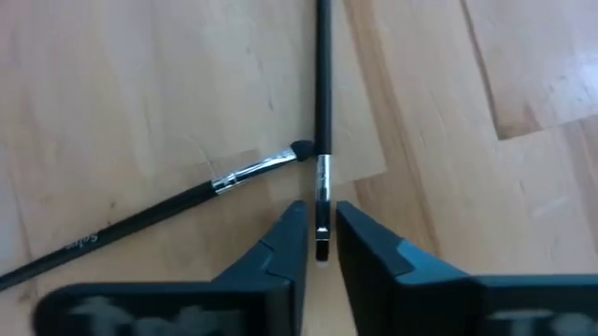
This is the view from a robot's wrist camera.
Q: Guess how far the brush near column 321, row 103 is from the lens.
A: Approx. 10.6 cm.
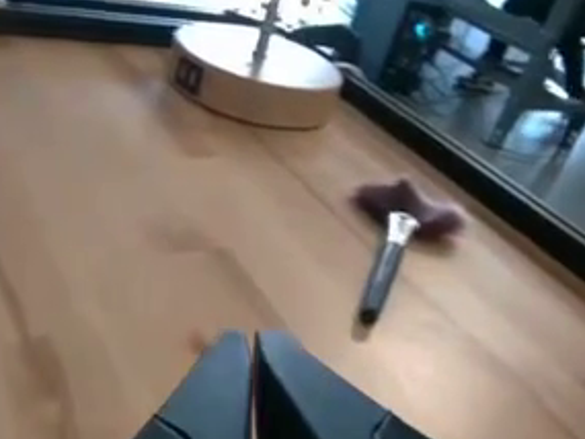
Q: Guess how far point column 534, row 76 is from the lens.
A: Approx. 330.0 cm.
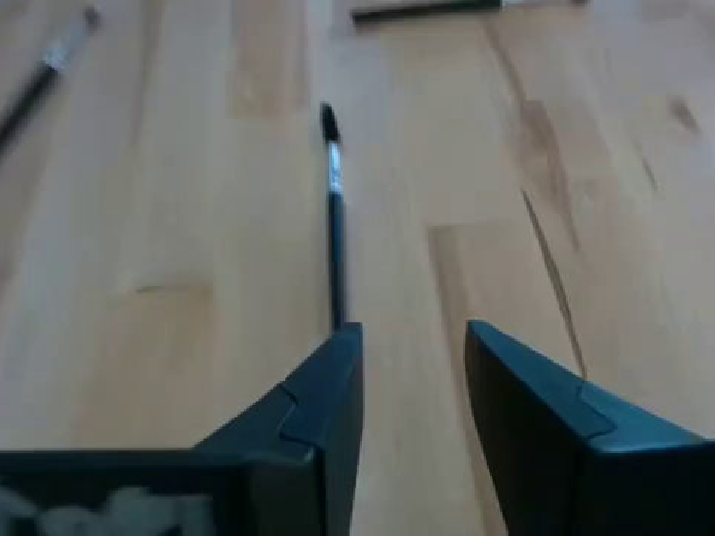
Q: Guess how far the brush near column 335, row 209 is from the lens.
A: Approx. 20.6 cm.
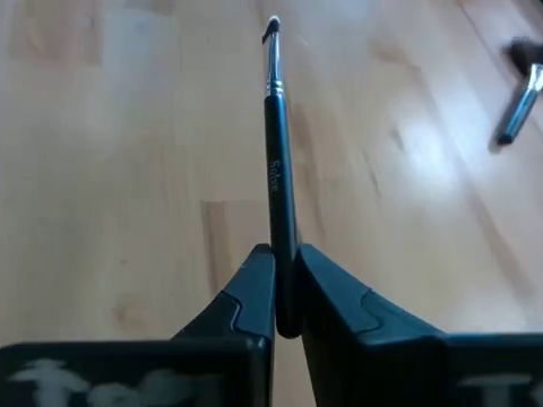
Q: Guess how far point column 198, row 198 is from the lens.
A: Approx. 16.9 cm.
